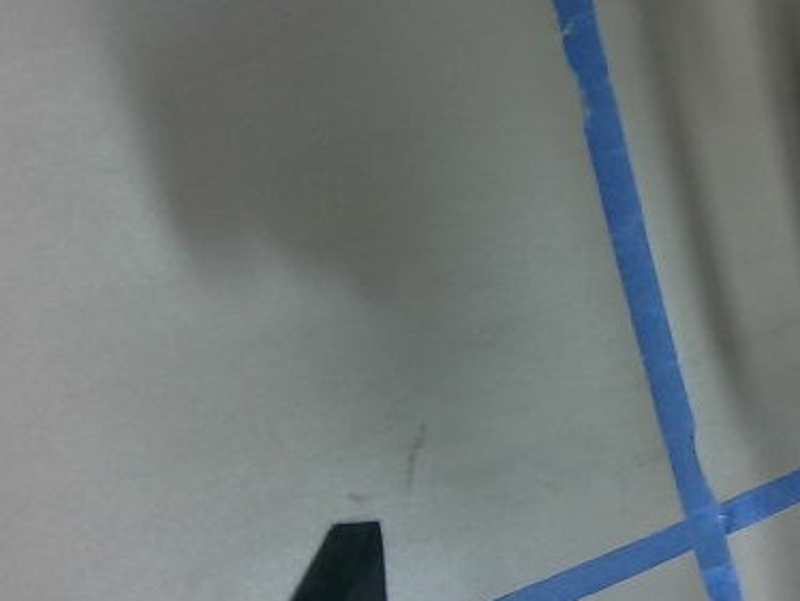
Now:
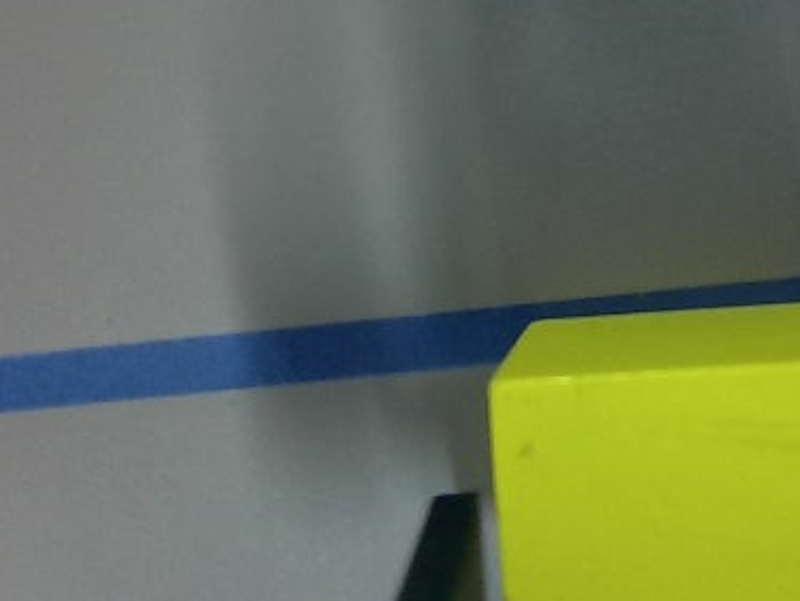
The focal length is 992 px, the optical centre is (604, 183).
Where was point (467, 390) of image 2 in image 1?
out of view
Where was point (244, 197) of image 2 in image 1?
out of view
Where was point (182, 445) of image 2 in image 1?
out of view
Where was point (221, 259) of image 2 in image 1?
out of view
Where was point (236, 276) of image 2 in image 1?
out of view
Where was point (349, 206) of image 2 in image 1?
out of view
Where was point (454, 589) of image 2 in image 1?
on the gripper
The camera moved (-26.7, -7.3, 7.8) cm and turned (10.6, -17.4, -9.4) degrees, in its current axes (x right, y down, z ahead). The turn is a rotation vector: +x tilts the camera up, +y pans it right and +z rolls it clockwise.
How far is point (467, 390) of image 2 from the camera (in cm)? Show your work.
Match in image 1: out of view, so can't triangulate
Estimated depth ≈ 17.8 cm
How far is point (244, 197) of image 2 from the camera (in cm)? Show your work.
Match in image 1: out of view, so can't triangulate
Estimated depth ≈ 17.9 cm
